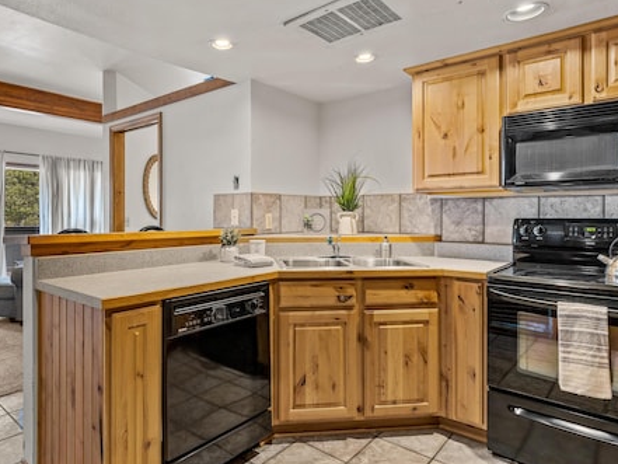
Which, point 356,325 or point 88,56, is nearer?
point 356,325

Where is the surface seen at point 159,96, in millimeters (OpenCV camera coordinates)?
(-1481, -1342, 3950)

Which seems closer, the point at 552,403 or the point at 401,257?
the point at 552,403

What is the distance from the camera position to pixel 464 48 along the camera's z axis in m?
2.42

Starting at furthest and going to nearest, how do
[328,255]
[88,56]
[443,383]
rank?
[88,56] > [328,255] > [443,383]

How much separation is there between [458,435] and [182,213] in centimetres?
258

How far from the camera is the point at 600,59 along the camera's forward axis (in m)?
2.12

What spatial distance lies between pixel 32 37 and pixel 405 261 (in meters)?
3.51

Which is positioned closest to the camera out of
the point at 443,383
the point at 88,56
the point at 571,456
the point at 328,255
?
the point at 571,456

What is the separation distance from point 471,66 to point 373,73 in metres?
0.67

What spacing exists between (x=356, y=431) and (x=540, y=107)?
6.58 ft

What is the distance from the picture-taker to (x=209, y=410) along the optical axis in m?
1.83

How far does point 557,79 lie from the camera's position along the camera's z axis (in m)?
2.23

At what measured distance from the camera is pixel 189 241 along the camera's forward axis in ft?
8.04

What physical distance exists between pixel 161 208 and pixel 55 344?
2.19 meters

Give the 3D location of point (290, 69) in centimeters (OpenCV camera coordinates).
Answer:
(-13, -111, 277)

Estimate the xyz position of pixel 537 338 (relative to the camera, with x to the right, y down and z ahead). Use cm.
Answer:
(104, 48, 199)

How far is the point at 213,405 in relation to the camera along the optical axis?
1851 millimetres

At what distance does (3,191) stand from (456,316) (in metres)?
6.65

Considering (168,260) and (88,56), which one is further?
(88,56)

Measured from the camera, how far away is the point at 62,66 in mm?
4034

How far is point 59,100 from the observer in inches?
196

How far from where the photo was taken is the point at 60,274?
181cm
